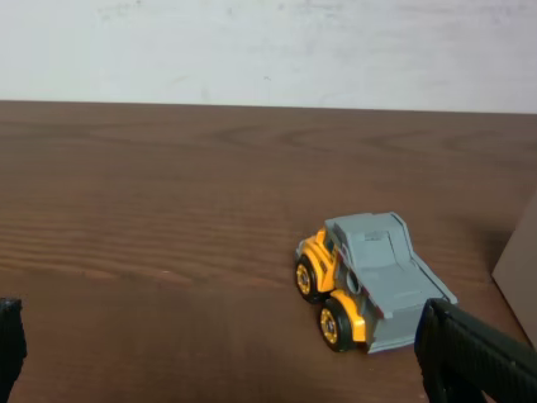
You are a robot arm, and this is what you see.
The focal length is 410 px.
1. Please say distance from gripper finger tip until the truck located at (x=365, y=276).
About 178 mm from the truck located at (x=365, y=276).
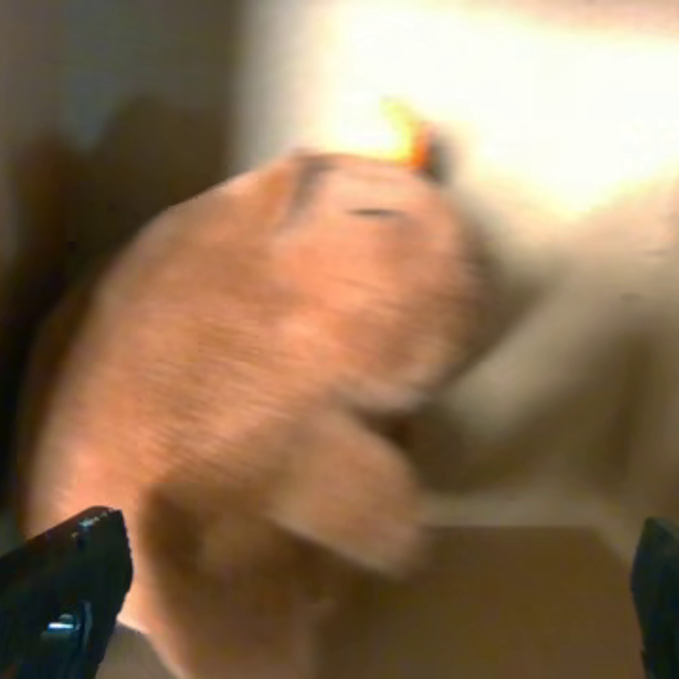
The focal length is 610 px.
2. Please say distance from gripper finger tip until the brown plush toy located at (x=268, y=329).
About 45 mm from the brown plush toy located at (x=268, y=329).
